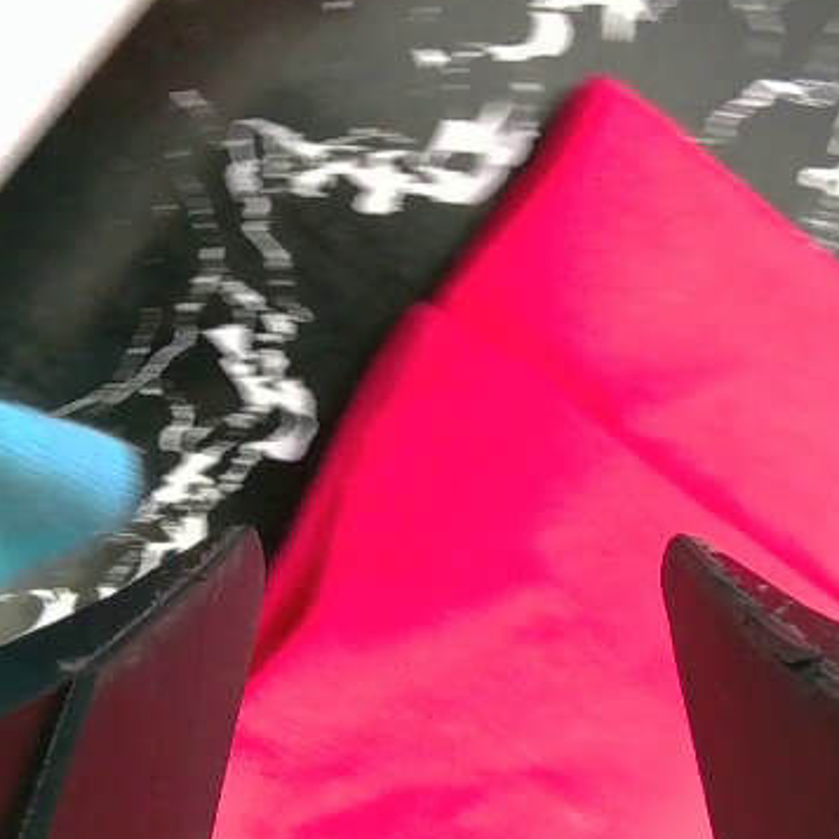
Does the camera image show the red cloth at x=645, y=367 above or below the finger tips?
above
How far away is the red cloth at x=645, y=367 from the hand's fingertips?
0.087m
